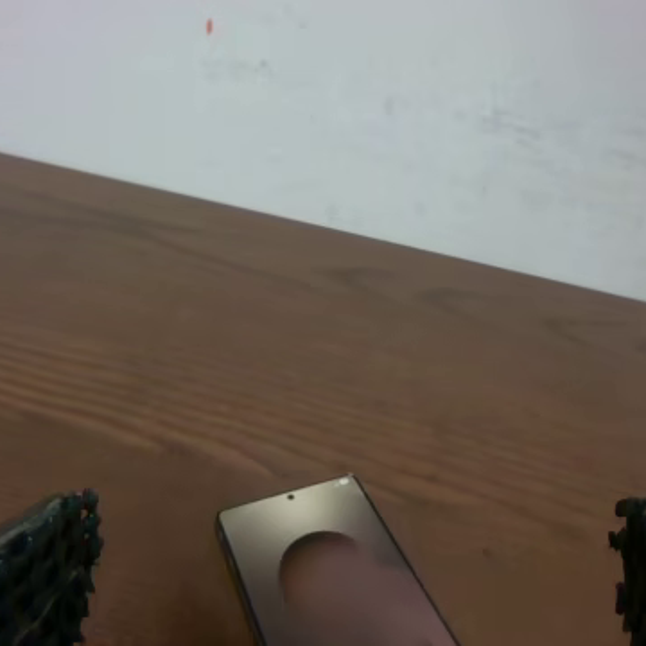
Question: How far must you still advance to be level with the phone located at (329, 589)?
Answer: about 4.4 inches

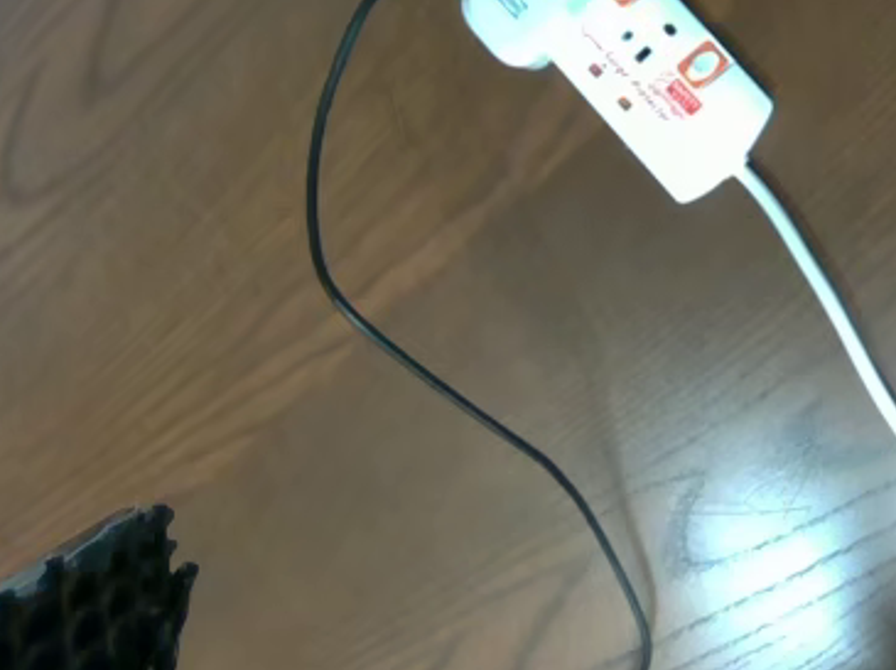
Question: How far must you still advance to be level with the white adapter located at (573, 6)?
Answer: about 12.4 inches

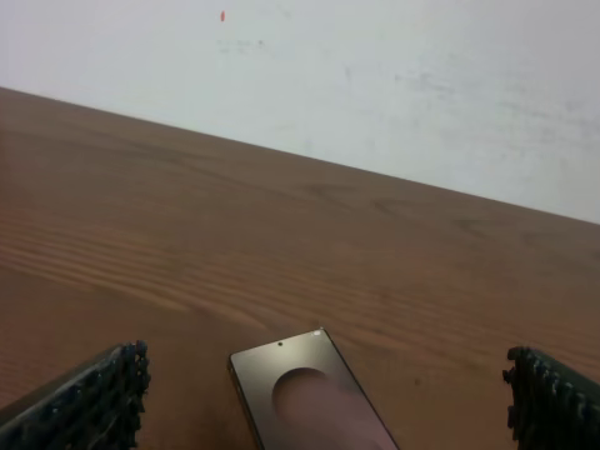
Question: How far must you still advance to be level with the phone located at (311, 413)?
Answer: about 4.3 inches

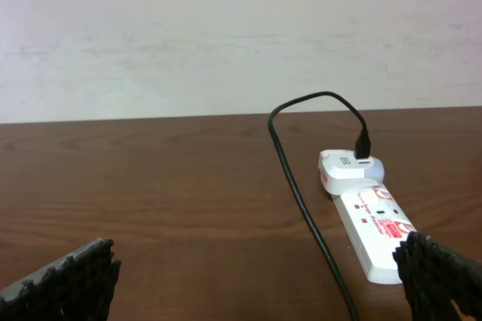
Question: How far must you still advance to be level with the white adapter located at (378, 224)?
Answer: about 6.8 inches

